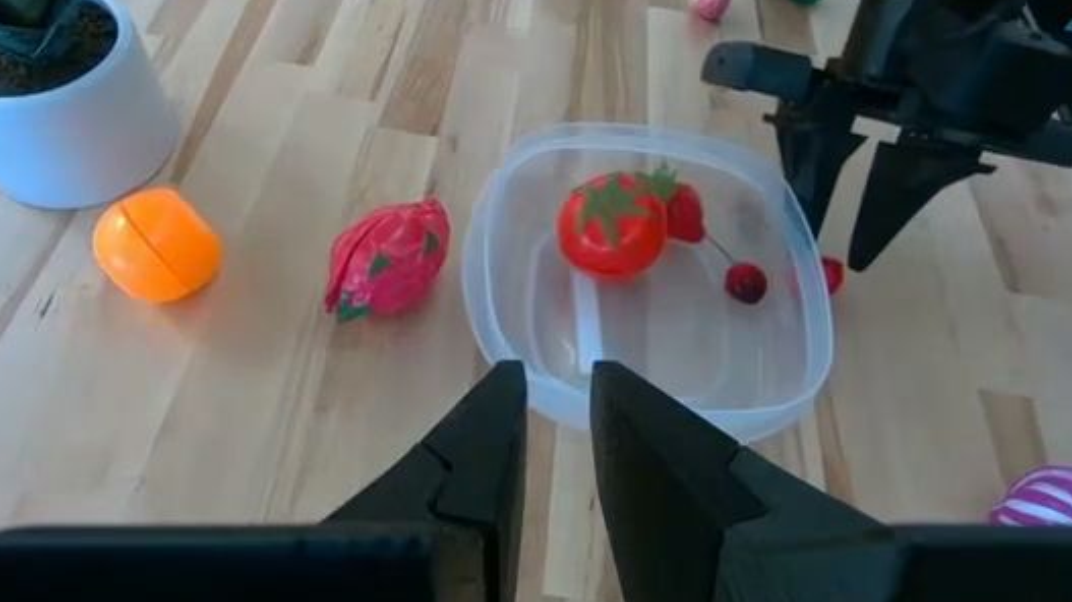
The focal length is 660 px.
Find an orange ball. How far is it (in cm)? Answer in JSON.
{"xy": [153, 241], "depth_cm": 28.9}
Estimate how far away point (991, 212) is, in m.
0.420
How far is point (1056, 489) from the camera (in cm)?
28.1
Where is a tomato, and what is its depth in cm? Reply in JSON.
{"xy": [615, 210], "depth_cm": 32.8}
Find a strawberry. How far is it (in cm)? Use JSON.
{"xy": [688, 230], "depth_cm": 35.1}
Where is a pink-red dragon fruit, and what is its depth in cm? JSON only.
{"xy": [389, 251], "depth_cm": 30.2}
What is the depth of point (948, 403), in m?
0.341
